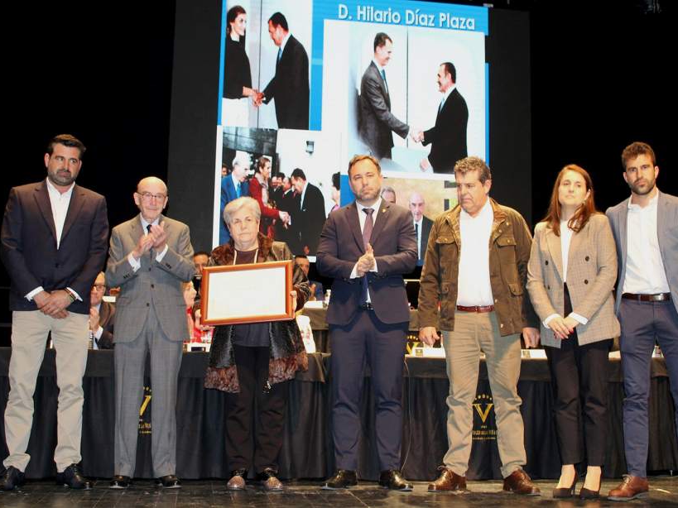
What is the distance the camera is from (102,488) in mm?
3836

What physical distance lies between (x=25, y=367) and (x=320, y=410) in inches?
64.7

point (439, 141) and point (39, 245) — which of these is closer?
point (39, 245)

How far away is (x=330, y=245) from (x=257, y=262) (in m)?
0.44

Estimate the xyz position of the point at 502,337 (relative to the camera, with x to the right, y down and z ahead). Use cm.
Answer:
(89, 46, 399)

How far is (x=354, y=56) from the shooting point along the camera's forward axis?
25.6 feet

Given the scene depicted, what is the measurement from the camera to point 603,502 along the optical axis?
142 inches

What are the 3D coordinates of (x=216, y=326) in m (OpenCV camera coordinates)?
(-0.69, 0.41, 4.12)

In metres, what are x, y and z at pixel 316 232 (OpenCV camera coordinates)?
(-0.23, -0.22, 7.53)

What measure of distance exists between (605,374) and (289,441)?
1792 mm

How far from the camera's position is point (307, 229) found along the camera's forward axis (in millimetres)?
7515

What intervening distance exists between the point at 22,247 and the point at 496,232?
2.61m

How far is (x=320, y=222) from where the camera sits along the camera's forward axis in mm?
7533

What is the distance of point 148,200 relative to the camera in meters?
4.09

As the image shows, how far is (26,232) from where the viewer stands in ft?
13.3

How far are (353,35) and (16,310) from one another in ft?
16.5

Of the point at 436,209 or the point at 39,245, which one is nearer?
the point at 39,245

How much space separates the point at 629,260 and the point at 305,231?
4039 millimetres

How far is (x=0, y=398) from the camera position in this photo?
4.13 m

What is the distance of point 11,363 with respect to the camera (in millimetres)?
3915
